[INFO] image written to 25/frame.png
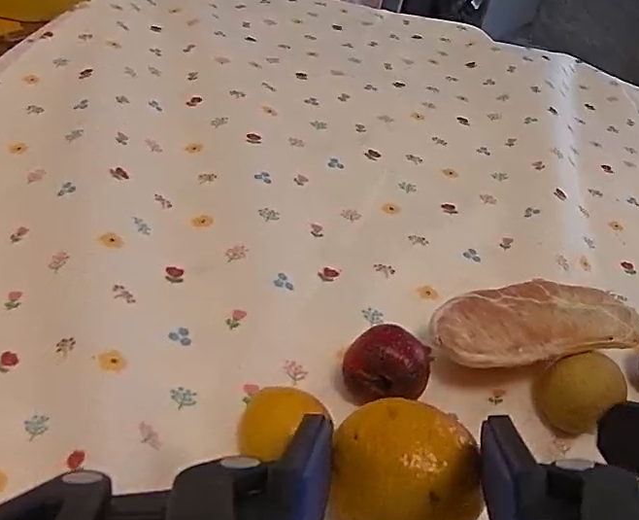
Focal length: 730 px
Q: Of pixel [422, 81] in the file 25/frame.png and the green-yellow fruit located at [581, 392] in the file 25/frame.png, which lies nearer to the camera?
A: The green-yellow fruit located at [581, 392] in the file 25/frame.png.
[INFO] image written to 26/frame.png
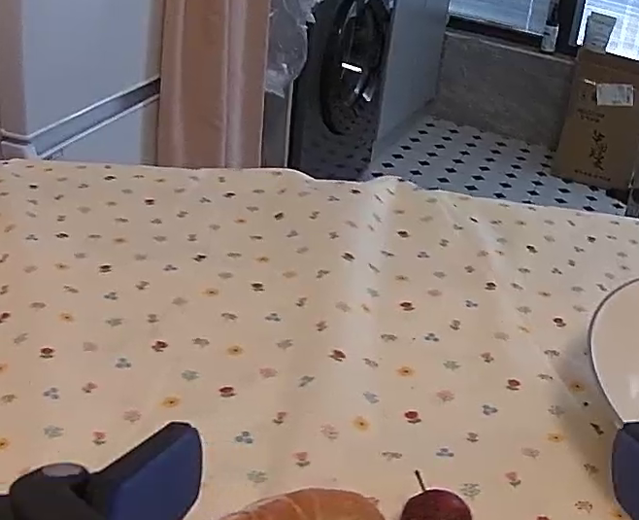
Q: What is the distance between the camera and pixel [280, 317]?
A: ~37.5 cm.
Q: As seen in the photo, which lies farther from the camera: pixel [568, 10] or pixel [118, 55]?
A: Pixel [568, 10].
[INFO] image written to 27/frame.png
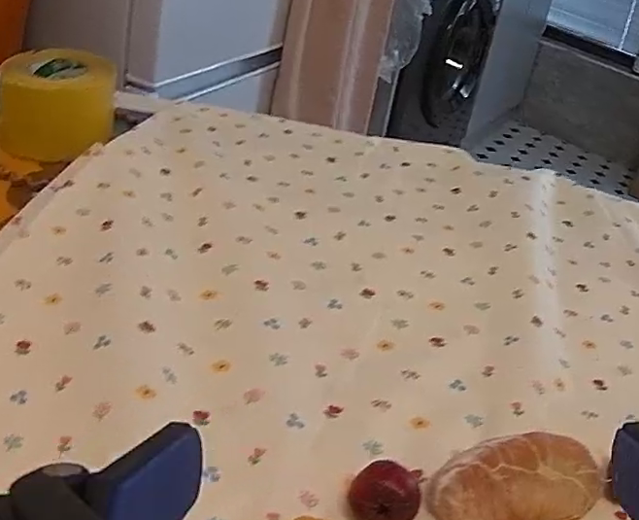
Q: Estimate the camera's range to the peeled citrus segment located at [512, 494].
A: ~24.9 cm.
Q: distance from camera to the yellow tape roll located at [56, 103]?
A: ~42.1 cm.
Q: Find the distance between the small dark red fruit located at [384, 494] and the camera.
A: ~23.8 cm.
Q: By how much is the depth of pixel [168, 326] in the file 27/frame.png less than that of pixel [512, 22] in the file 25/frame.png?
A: 213.0 cm.
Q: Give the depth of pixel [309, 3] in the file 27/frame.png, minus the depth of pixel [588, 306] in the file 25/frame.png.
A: 94.0 cm.
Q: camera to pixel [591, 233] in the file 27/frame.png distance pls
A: ~47.3 cm.
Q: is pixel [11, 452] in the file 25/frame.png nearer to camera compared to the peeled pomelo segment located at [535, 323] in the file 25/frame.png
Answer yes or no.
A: Yes.
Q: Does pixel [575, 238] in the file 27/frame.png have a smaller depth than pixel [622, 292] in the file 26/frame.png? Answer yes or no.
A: No.
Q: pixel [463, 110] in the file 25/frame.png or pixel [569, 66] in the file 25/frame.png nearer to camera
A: Pixel [463, 110] in the file 25/frame.png.
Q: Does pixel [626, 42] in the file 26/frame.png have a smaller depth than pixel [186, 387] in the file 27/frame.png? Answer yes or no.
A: No.
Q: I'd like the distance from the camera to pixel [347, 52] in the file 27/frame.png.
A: ~124.4 cm.
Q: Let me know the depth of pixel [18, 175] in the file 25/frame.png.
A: ~25.9 cm.
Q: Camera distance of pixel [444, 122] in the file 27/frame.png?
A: ~202.0 cm.
